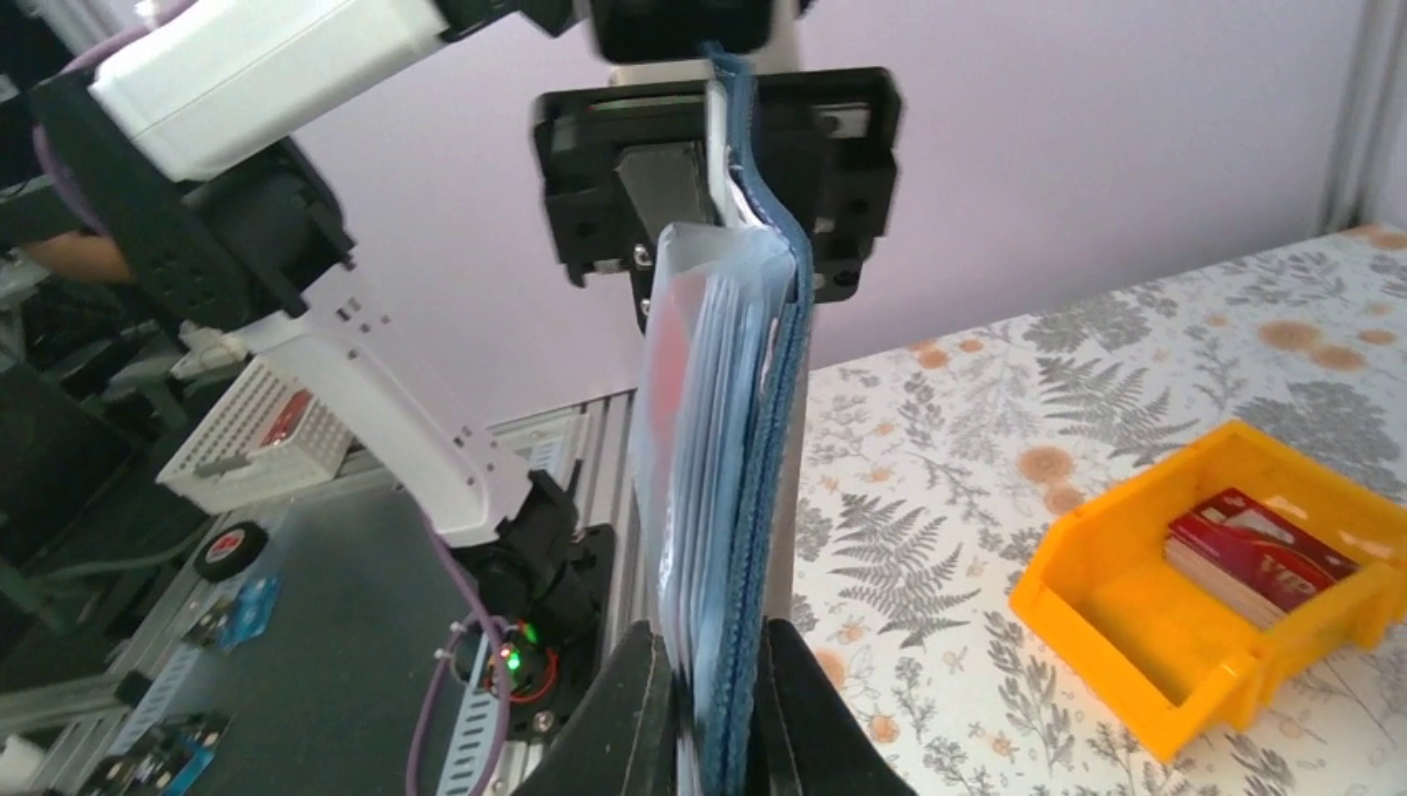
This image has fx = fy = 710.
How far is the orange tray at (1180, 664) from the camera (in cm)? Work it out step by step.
Physical span ≈ 18.3 cm
Edges: (1078, 672), (1362, 489)
Apparent span = √((1362 - 1078)² + (672 - 489)²) = 338 px
Depth = focal length · physical span / apparent span = 710 · 18.3 / 338 = 38.4 cm
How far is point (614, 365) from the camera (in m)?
0.817
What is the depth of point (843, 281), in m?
0.229
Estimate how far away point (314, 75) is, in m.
0.286
